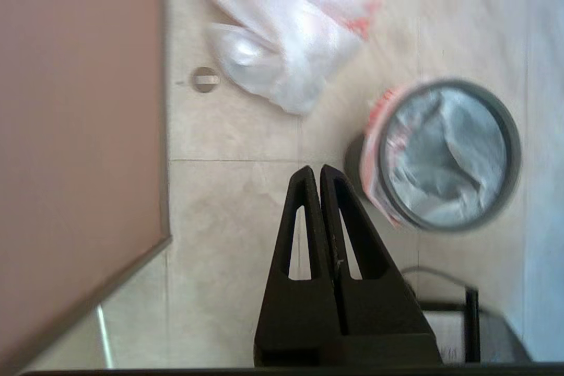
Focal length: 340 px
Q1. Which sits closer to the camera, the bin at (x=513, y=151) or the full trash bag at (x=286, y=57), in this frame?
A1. The bin

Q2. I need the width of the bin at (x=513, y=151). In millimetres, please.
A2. About 270mm

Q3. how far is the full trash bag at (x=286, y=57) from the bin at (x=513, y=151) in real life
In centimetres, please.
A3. About 43.3cm

